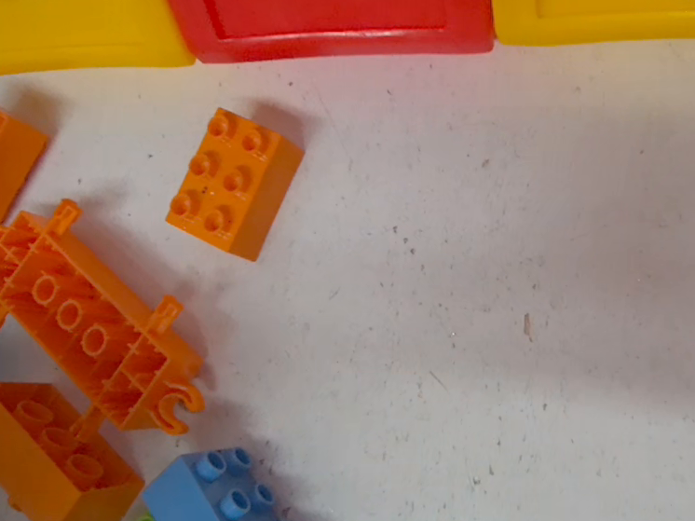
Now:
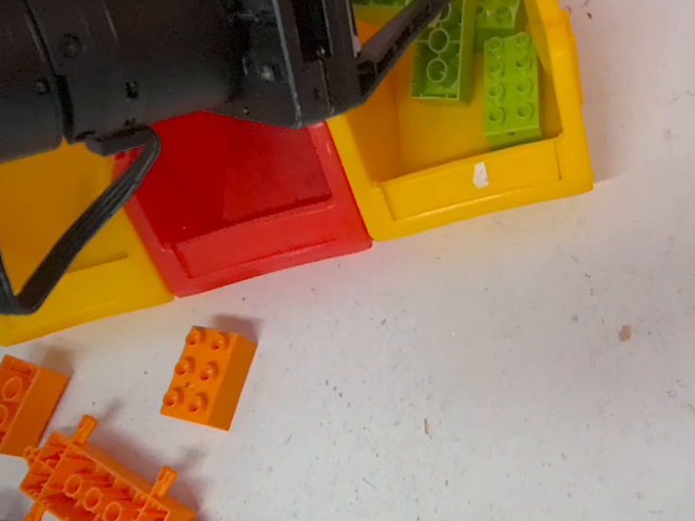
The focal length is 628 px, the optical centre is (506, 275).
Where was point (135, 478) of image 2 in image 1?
[127, 298]
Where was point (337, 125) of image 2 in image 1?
out of view
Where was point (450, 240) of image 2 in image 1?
[599, 66]
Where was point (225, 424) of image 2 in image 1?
[252, 254]
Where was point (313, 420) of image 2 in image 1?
[372, 276]
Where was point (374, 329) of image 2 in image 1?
[472, 170]
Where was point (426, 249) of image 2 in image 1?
[561, 71]
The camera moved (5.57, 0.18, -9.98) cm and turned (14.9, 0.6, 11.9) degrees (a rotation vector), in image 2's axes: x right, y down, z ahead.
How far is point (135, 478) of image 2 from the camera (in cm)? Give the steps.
Same point in image 1: (127, 298)
Lens distortion: small, but non-square pixels can throw off triangulation
Estimated depth ≈ 33.7 cm
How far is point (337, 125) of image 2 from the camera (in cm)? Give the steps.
Same point in image 1: out of view, so can't triangulate
Estimated depth ≈ 30.5 cm
